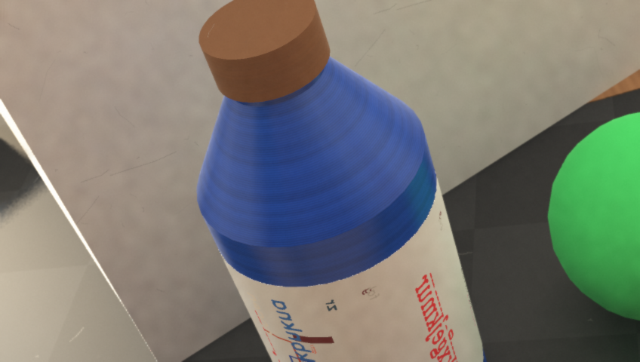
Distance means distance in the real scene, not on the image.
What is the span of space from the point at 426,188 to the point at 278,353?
0.068 meters

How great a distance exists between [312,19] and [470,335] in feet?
0.387

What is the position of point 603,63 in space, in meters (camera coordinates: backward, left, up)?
(-0.423, -0.116, 0.048)

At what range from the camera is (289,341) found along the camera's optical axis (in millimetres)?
288

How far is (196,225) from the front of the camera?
1.171ft

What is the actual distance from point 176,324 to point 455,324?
0.117m

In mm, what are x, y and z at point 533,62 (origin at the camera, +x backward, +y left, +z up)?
(-402, -83, 46)

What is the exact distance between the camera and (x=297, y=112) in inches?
9.95

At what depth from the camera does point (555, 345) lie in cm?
34.3

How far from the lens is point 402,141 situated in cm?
26.6

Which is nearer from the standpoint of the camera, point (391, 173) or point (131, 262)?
point (391, 173)

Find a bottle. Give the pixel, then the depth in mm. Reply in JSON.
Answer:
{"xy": [326, 200], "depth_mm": 255}

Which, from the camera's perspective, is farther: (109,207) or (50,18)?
(109,207)

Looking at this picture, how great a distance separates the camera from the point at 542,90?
0.412 metres

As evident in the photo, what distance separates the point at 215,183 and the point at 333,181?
34mm

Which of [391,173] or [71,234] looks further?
[71,234]

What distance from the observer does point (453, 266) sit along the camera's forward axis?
0.295m

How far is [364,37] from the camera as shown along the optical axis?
1.165 ft
